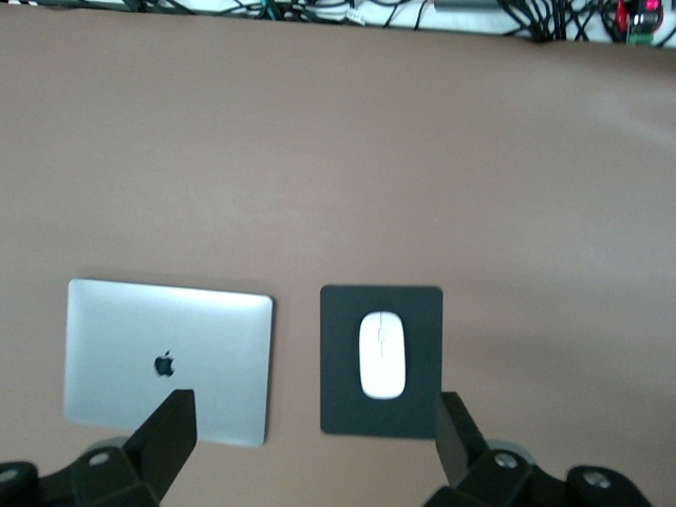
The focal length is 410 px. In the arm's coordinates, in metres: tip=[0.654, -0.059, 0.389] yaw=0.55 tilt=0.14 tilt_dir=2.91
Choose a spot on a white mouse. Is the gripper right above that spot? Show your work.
White mouse: at (381, 332)
Going straight down, the gripper lands at: (363, 305)
Offset right in the image ≈ 0.025 m
Offset up in the image ≈ -0.033 m
Image right, in the arm's axes = (cos(yaw), sin(yaw)) = (cos(0.55), sin(0.55)) = (0.853, 0.523)
Image up, in the arm's axes = (-sin(yaw), cos(yaw)) = (-0.523, 0.853)
Move = offset right × image right + offset up × image up = 0.025 × (0.853, 0.523) + (-0.033) × (-0.523, 0.853) = (0.039, -0.015) m
Target = tip + move = (0.654, -0.059) + (0.039, -0.015) = (0.693, -0.074) m
Length of the move = √(0.039² + (-0.015)²) = 0.042 m
Lined up (within 0.02 m)? 0.042 ≥ 0.02, so no
